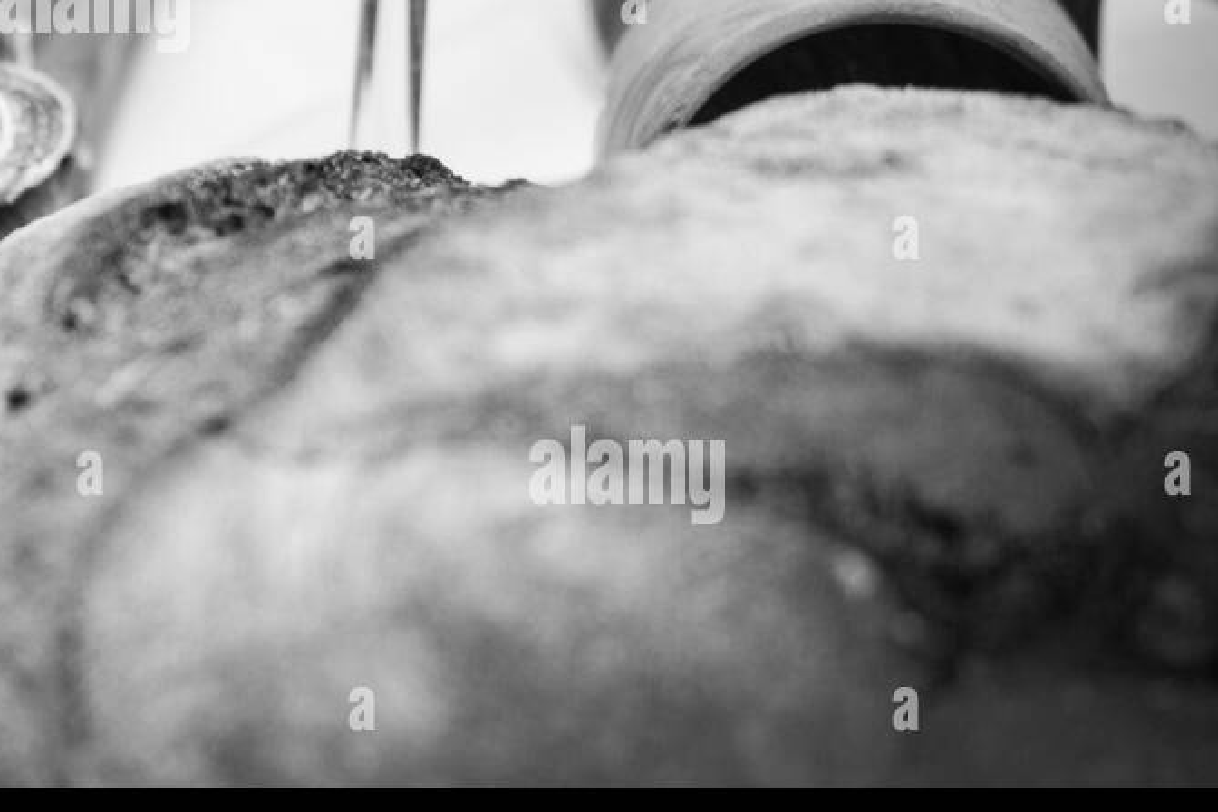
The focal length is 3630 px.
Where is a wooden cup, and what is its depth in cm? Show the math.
Location: (836, 22)
Edge pixels: (618, 46), (1057, 4)
Span in the image = √((1057 - 618)² + (46 - 4)²) = 441 px
True span ≈ 6.0 cm
Depth = focal length × true span / span in the image = 3630 × 6.0 / 441 = 49.4 cm
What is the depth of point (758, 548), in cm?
38.1
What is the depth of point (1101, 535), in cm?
38.4
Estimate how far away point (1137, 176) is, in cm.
42.3
